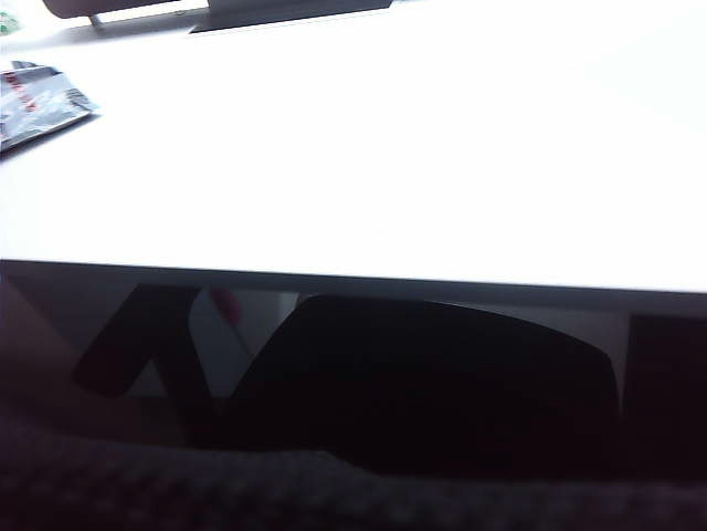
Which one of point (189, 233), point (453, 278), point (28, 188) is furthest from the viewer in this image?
point (28, 188)

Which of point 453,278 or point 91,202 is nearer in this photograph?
point 453,278

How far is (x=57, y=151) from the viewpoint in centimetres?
68.4

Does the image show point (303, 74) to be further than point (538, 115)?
Yes

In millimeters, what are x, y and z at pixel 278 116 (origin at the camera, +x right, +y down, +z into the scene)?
(-103, -187, 639)

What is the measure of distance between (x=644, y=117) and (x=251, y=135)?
428mm

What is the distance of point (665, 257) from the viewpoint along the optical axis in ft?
1.18

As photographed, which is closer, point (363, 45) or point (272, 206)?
point (272, 206)

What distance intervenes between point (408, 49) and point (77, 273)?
525mm

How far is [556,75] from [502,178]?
21.3 centimetres

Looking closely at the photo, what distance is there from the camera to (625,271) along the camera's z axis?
1.171ft

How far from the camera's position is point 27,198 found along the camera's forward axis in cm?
59.7

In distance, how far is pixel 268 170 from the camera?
54.4cm

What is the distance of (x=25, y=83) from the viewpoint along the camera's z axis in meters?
0.81

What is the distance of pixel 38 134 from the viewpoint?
2.384 feet

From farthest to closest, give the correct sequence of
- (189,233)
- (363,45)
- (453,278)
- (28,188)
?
(363,45), (28,188), (189,233), (453,278)

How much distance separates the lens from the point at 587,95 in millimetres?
540

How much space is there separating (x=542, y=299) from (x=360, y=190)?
0.21m

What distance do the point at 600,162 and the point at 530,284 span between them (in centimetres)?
16.7

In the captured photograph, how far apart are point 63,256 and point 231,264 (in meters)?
0.19

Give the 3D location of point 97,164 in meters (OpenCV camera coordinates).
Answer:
(-0.328, -0.124, 0.631)

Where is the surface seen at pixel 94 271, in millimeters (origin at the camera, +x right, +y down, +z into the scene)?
(-251, 7, 478)

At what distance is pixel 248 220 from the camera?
481mm
